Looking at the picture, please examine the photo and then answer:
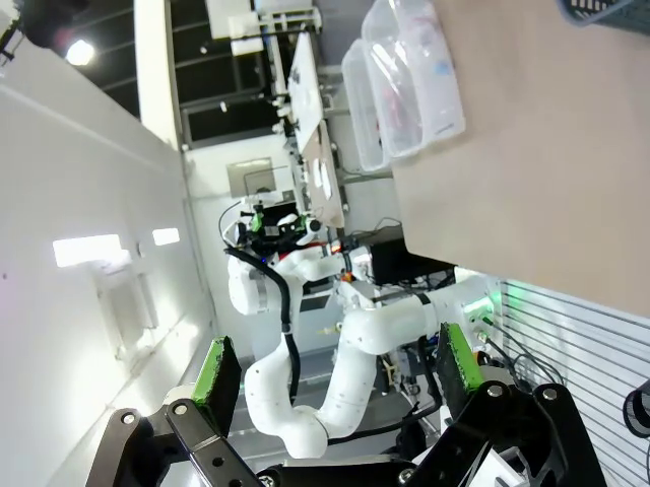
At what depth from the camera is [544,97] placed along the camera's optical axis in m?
0.426

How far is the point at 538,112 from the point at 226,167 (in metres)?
6.279

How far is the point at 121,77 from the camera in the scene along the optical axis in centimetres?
547.6

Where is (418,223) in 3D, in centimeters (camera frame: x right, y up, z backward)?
(25.6, 7.6, -99.0)

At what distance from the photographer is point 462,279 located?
1.039m

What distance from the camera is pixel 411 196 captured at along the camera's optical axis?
3.254 feet

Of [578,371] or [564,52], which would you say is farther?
[578,371]

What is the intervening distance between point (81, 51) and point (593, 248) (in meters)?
6.908

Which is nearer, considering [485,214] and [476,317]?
[485,214]

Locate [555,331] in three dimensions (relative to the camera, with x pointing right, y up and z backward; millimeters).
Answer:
(504, -175, -690)

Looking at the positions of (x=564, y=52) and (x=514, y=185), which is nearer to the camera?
(x=564, y=52)

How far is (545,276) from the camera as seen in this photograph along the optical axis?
516mm

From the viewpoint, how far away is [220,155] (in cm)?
622.5

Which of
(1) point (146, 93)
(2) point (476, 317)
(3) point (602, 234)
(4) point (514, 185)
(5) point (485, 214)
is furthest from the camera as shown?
(1) point (146, 93)

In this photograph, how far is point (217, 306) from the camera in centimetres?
624.8

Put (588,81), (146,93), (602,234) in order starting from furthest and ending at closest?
1. (146,93)
2. (602,234)
3. (588,81)

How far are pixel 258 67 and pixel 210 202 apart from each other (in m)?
2.697

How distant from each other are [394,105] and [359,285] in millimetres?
1482

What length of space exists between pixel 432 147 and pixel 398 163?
220 millimetres

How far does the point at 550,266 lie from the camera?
498 mm

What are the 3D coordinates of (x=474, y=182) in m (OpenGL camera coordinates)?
(0.291, 0.135, -0.671)

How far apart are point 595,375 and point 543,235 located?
1.121 feet

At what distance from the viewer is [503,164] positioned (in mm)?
567
